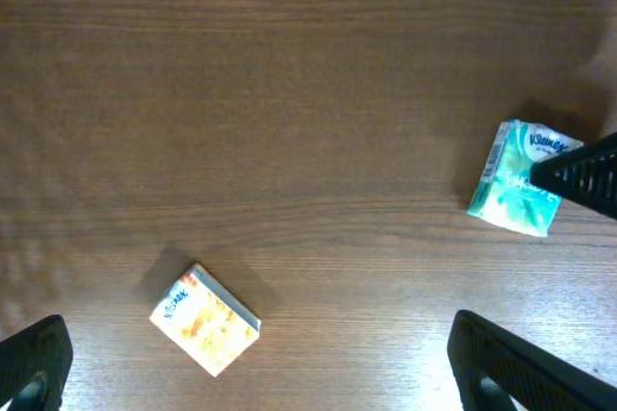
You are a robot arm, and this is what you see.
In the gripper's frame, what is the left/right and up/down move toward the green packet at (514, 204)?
right 18.5 centimetres, down 5.6 centimetres
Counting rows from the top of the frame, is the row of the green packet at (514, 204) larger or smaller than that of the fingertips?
smaller
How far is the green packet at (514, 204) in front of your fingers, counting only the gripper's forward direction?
around 17.9 centimetres
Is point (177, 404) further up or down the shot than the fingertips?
down
